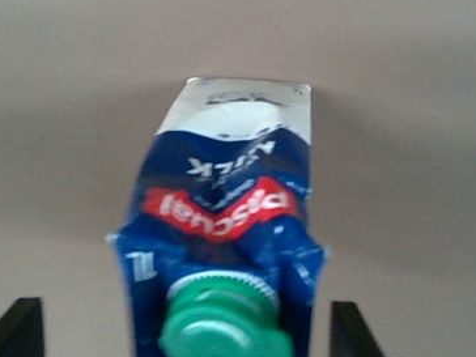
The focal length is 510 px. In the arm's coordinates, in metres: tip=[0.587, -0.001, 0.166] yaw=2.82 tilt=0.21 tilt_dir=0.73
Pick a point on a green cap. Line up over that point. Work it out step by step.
Green cap: pixel (224, 339)
Where the gripper would land: (192, 315)
Error right in the picture ≈ 0.014 m
Error up in the picture ≈ 0.019 m (measured in the arm's xy plane; from this camera angle, the point appears below the landing spot)
Picture right, in the arm's axes = (cos(yaw), sin(yaw)) = (cos(2.82), sin(2.82)) = (-0.949, 0.316)
Picture up, in the arm's axes = (-sin(yaw), cos(yaw)) = (-0.316, -0.949)
Move = error right × picture right + error up × picture up = 0.014 × (-0.949, 0.316) + 0.019 × (-0.316, -0.949) = (-0.019, -0.014) m
Goal = tip + move = (0.587, -0.001) + (-0.019, -0.014) = (0.568, -0.015) m
Distance to move = √((-0.019)² + (-0.014)²) = 0.024 m
Lined up to begin with (within 0.02 m)? 0.024 ≥ 0.02, so no
